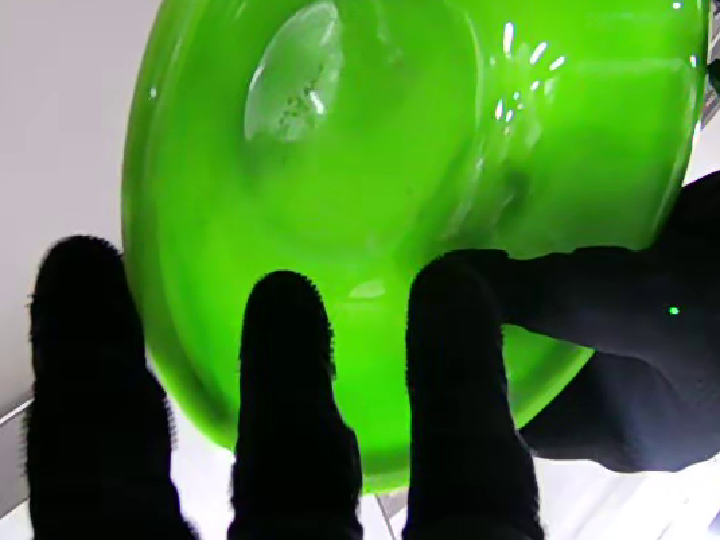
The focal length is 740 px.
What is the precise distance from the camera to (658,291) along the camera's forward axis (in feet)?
0.668

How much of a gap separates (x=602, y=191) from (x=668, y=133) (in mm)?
25

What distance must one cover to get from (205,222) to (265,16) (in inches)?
2.11

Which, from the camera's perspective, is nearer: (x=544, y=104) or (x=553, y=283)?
(x=553, y=283)

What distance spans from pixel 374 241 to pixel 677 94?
0.327 feet

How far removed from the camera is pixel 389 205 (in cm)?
22.5

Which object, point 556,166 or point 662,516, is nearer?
point 556,166

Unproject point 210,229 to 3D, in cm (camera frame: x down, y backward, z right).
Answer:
(-1.0, -17.4, -3.6)

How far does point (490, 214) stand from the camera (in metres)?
0.245

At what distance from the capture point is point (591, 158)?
24.3 cm

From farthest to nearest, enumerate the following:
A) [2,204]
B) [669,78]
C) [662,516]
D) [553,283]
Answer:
[662,516]
[2,204]
[669,78]
[553,283]

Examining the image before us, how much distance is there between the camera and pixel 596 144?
242 millimetres

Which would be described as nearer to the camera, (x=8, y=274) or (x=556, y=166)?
(x=556, y=166)

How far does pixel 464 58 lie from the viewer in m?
0.224

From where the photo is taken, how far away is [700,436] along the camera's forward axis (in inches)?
9.17

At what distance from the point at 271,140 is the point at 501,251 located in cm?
8.0

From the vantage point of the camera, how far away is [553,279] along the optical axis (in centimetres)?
21.1

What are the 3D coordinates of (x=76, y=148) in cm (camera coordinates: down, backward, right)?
(-7.4, -42.8, -17.4)

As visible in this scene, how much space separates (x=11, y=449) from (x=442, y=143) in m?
0.338

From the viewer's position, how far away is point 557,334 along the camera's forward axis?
0.702 feet

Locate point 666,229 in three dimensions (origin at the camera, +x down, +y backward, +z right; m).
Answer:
(-0.013, -0.238, 0.091)

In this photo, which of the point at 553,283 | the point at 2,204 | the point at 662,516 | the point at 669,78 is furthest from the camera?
the point at 662,516
